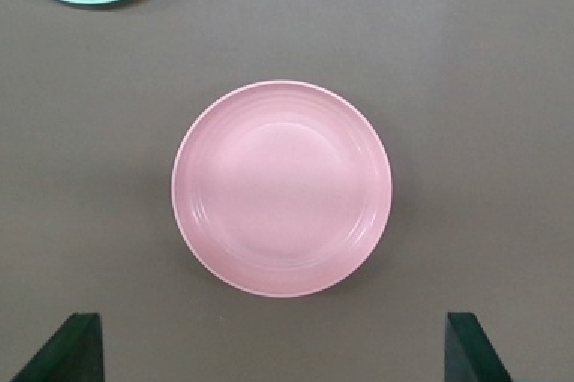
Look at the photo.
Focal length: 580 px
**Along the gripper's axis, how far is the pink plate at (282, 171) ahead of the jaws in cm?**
About 38.0 cm

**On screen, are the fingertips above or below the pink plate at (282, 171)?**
Below

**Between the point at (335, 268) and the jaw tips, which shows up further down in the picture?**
The jaw tips

